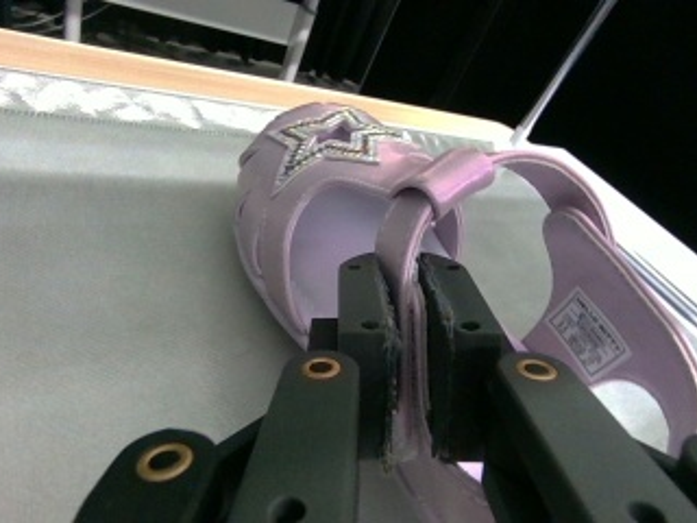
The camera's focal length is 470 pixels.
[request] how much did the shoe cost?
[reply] i can't tell the price from the photo.
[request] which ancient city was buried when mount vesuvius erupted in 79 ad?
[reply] pompeii was buried by that eruption, along with nearby towns like herculaneum.
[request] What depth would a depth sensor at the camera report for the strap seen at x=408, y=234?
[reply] 3.9 in
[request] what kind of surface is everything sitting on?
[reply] a flat grey surface
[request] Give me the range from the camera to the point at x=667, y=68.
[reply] 36.2 in
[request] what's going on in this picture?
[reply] a black robotic gripper is pinching the strap of a shiny light purple kid's sandal with a sparkly star on it.
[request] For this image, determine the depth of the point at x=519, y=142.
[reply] 15.8 in
